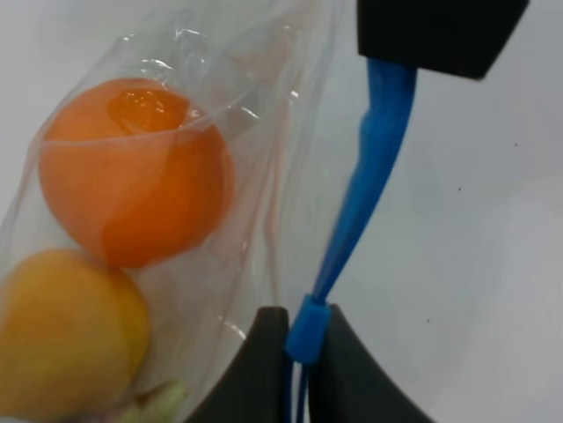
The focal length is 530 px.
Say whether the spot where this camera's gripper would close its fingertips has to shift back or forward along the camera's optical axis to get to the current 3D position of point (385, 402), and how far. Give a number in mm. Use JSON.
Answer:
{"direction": "back", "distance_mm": 41}

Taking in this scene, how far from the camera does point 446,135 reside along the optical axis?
0.740ft

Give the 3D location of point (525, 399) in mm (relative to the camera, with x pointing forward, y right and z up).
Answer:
(187, 83, -64)

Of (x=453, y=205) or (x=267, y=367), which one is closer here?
(x=267, y=367)

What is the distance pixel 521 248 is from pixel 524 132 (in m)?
0.046

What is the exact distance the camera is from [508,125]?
216 mm

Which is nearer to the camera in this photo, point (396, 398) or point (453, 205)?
point (396, 398)

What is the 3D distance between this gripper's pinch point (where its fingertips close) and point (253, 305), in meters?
0.109

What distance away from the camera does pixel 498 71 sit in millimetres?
224

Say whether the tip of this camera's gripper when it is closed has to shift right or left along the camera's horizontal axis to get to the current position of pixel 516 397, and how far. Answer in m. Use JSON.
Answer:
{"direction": "right", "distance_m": 0.077}

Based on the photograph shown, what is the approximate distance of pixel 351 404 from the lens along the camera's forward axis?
0.271 feet

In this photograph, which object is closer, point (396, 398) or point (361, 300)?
point (396, 398)

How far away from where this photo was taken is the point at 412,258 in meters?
0.218

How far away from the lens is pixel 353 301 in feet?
0.737

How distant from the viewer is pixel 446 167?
0.728 ft

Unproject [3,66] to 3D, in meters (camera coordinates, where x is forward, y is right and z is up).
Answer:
(0.347, -0.182, 0.096)

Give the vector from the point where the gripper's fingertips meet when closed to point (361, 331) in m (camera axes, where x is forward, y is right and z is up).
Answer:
(0.095, 0.028, -0.018)

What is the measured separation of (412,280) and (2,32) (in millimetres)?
312

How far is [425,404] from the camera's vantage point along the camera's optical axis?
0.655 feet

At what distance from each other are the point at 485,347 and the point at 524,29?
131 mm

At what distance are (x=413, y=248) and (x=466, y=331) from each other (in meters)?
0.038

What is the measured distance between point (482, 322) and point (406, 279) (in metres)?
0.032

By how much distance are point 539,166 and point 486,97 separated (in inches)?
1.46

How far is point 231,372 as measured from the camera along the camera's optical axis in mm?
92

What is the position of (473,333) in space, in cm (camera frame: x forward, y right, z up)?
(20.0, 7.0, -4.4)
